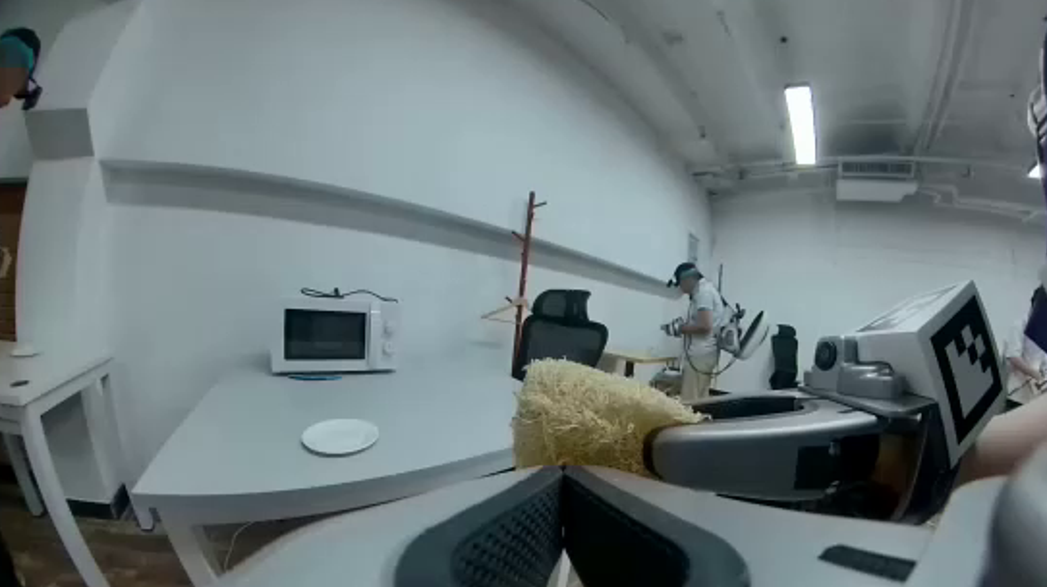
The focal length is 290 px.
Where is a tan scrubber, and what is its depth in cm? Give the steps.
Location: (578, 414)
Endpoints: (517, 411), (691, 423)
Span in the image = sqrt((691 - 517)^2 + (423 - 411)^2) = 174 px
Real span: about 7.8 cm
Depth = focal length * real span / span in the image = 290 * 7.8 / 174 = 13.0 cm
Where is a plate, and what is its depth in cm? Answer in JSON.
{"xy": [337, 437], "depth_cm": 47.1}
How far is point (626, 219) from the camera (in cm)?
250.9
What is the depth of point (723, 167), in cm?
320.3
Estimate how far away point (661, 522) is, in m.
0.07
